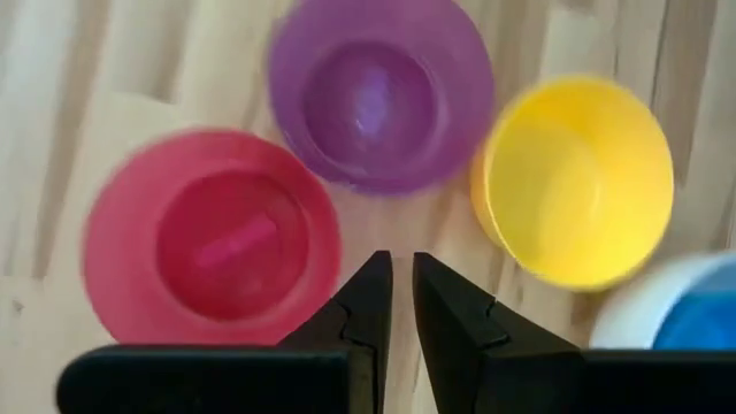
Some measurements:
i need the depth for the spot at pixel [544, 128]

259 mm

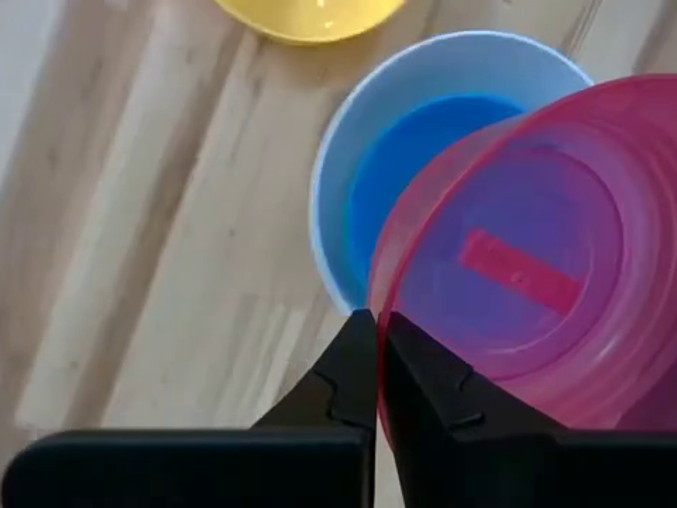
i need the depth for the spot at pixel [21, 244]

243 mm

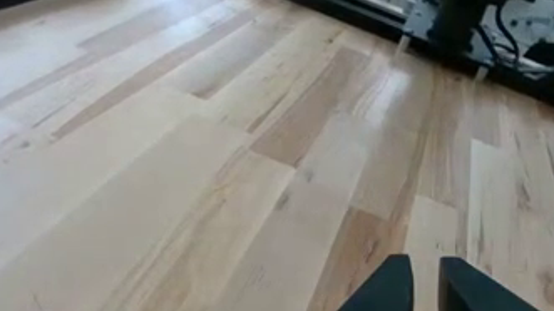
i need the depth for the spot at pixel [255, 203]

345 mm

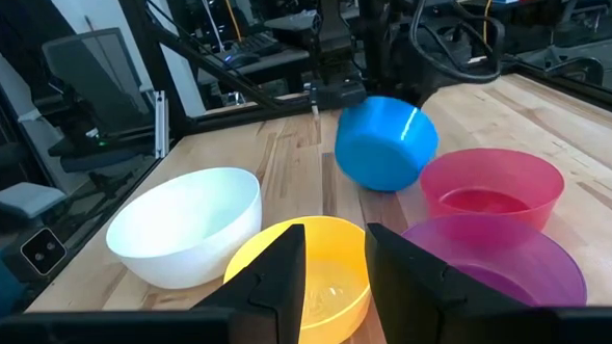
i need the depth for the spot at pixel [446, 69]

312 mm

